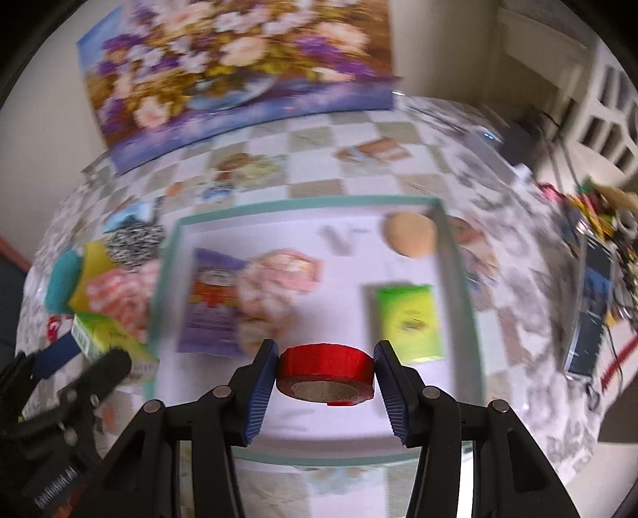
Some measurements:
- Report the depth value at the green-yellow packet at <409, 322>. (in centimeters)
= 17.8
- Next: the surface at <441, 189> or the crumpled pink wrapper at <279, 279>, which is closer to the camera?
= crumpled pink wrapper at <279, 279>
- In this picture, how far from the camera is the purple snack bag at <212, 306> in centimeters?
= 19.3
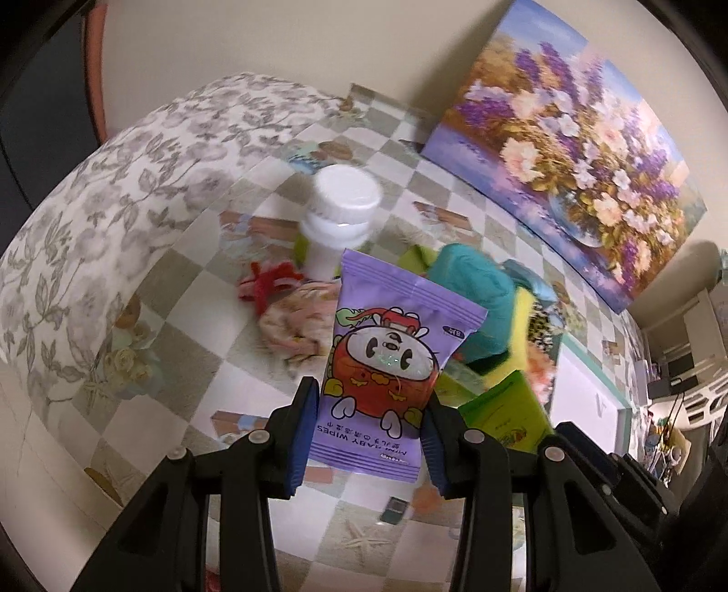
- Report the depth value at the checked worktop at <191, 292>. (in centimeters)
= 21.7
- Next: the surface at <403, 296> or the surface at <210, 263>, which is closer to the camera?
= surface at <403, 296>
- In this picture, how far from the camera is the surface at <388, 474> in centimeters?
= 10.6
